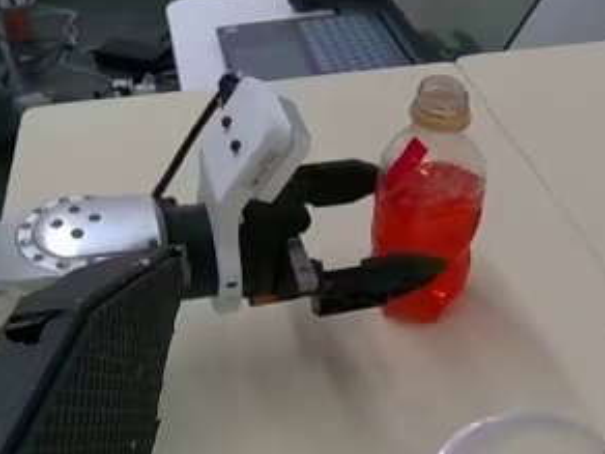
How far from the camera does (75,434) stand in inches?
2.92

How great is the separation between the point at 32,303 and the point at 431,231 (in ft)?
1.20

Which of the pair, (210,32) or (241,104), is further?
(210,32)

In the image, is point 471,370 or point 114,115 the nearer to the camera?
point 471,370

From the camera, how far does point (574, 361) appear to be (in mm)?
459

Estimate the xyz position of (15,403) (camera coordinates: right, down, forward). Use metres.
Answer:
(-0.023, 0.014, 0.069)

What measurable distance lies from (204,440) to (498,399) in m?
0.16

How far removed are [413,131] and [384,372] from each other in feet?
0.44

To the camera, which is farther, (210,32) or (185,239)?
(210,32)

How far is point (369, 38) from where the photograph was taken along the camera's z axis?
41.99 inches

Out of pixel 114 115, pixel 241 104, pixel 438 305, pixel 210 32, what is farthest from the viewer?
pixel 210 32

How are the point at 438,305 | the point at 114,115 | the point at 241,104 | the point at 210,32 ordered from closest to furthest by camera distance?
the point at 241,104 < the point at 438,305 < the point at 114,115 < the point at 210,32

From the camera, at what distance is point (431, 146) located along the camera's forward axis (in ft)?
1.38

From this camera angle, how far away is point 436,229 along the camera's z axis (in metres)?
0.44

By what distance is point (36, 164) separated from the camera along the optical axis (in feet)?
2.10

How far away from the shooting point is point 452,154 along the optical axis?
0.42 m

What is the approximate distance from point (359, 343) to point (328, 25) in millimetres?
703

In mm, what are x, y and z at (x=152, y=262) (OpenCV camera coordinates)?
(-17, 4, 98)

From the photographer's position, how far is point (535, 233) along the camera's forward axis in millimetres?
551

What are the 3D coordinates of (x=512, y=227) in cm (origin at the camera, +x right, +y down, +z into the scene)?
(14.4, 0.0, 55.6)

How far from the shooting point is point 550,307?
0.49m

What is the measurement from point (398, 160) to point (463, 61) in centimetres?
35.8

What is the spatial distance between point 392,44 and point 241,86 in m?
0.72
